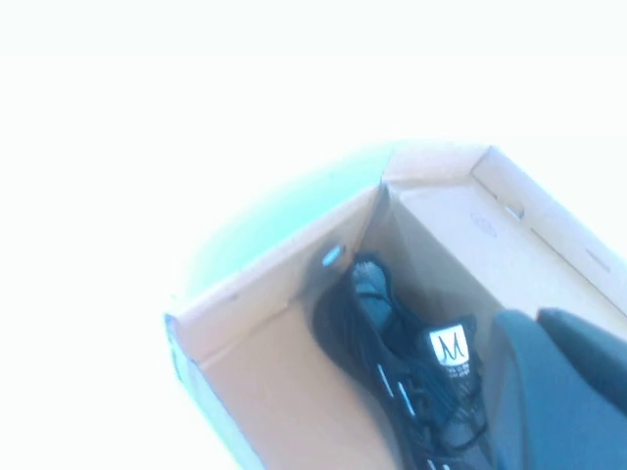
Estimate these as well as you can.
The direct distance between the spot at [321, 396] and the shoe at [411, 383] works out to 95 mm.
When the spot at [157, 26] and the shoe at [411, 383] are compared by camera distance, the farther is the spot at [157, 26].
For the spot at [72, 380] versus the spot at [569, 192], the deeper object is the spot at [569, 192].
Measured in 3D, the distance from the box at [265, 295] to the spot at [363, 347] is 94 mm.
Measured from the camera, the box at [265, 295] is 505 mm away.
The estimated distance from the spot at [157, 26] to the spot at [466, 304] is 529 mm.
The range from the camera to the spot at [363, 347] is 492 mm.
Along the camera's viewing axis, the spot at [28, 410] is 494 mm out.
